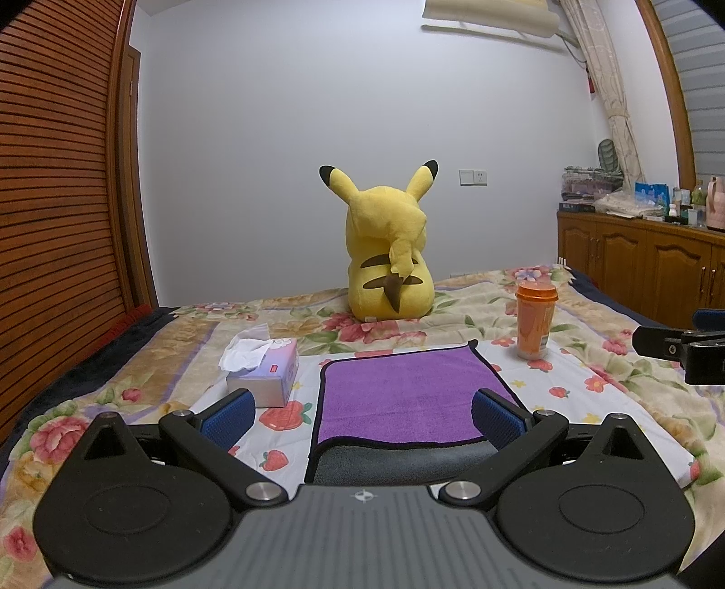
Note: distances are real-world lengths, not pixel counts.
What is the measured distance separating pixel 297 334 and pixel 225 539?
0.831m

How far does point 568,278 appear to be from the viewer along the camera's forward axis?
1.056 m

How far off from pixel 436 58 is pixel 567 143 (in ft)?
3.235

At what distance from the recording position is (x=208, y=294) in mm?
1864

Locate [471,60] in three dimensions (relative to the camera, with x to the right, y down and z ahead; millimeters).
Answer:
(636, -1529, 1530)

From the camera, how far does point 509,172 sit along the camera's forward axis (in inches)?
69.34

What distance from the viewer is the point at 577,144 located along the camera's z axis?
66.61 inches

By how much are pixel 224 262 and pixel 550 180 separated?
2047mm

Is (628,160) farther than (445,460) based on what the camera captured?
Yes

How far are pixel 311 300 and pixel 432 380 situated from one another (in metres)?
0.655

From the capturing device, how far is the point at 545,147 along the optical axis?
170.7cm

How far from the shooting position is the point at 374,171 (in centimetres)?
173.1

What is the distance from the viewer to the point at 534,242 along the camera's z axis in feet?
6.247

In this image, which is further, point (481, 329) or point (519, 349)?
point (481, 329)

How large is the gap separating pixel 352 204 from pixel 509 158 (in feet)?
4.701

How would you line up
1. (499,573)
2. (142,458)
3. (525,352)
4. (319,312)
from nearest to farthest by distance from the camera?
(499,573) < (142,458) < (525,352) < (319,312)

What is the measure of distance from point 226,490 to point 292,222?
6.049ft

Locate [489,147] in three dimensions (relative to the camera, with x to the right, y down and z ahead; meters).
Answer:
(0.722, -0.974, 1.712)

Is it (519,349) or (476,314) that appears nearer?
(519,349)

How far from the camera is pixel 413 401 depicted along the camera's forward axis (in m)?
0.483

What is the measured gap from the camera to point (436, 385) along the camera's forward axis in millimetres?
519

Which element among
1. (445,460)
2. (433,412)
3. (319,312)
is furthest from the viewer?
(319,312)

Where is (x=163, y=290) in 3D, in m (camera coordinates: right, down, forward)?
(-1.262, -0.146, 1.830)
